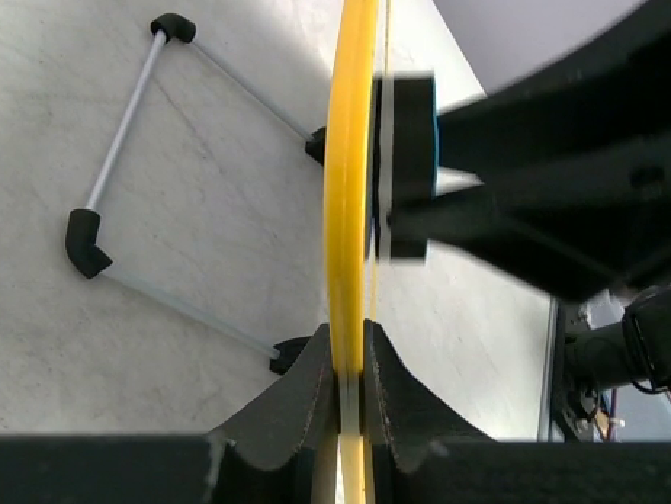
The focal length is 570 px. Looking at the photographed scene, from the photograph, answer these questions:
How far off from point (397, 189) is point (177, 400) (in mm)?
121

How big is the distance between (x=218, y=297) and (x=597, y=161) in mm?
167

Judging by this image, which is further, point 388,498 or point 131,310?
point 131,310

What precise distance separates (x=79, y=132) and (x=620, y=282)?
21.5 centimetres

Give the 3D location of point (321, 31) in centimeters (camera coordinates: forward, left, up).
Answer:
(43.0, 1.0, 16.4)

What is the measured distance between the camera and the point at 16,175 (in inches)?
8.19

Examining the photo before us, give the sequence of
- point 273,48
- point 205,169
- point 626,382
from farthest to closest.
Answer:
point 626,382 → point 273,48 → point 205,169

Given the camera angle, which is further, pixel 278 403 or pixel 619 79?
pixel 619 79

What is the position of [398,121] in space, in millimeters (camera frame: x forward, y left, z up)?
(180, -20, 41)

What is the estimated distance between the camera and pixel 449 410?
0.09m

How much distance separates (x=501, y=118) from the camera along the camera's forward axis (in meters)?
0.20

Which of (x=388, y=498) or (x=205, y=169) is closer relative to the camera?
(x=388, y=498)

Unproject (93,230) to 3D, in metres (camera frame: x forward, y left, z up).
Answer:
(0.218, 0.091, 0.008)

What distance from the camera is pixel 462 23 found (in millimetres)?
741

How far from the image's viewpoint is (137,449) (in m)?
0.03

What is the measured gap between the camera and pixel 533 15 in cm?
70.6

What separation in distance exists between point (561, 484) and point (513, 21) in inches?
30.78

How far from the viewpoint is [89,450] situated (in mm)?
33

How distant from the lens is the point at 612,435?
0.61 m

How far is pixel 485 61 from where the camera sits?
75.4 cm

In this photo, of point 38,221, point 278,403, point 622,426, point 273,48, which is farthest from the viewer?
point 622,426

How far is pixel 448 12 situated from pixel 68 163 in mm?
634

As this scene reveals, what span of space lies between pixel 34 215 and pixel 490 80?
26.60 inches
